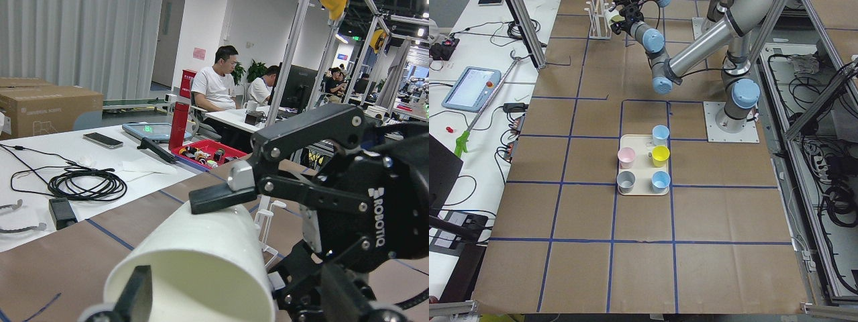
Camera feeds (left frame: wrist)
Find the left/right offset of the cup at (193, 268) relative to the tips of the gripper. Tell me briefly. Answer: It's 25 mm to the left.
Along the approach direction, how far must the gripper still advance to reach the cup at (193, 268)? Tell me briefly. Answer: Roughly 19 mm ahead of the tips.
